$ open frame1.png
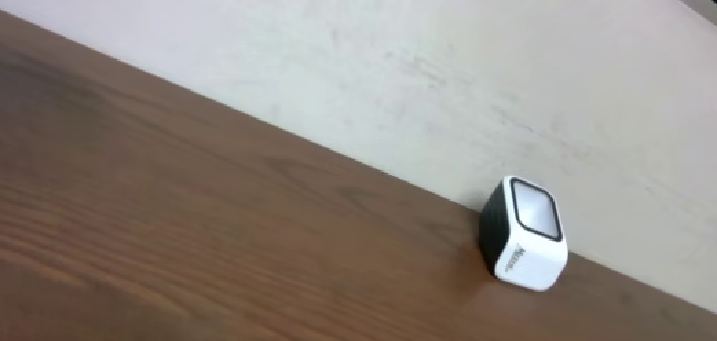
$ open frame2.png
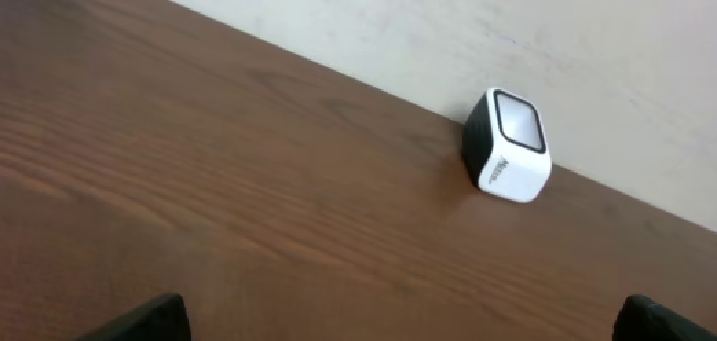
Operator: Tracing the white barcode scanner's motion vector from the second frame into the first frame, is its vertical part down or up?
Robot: Down
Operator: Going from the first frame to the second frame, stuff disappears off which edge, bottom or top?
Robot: Top
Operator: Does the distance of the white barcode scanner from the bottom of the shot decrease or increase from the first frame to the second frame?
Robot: Increase
